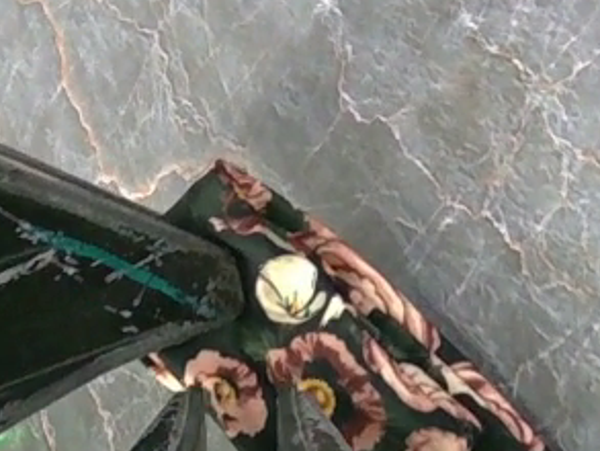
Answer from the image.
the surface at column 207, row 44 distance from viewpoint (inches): 9.3
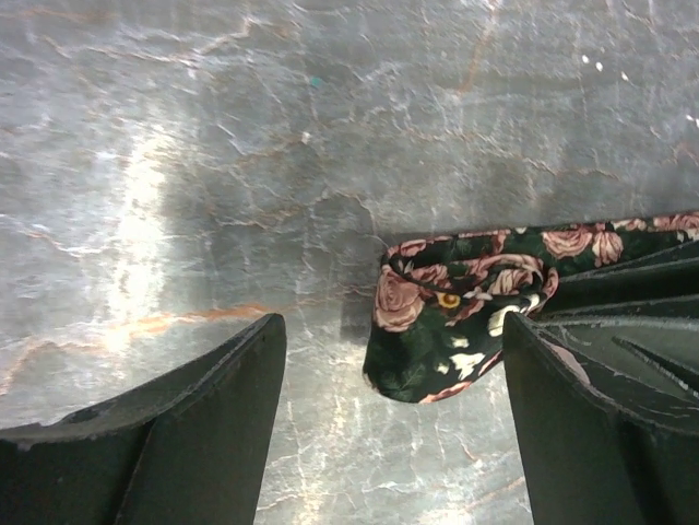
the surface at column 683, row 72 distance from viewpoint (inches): 7.4
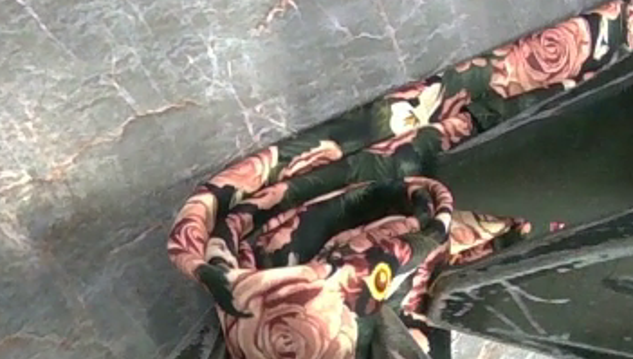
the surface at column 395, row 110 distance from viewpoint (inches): 7.2
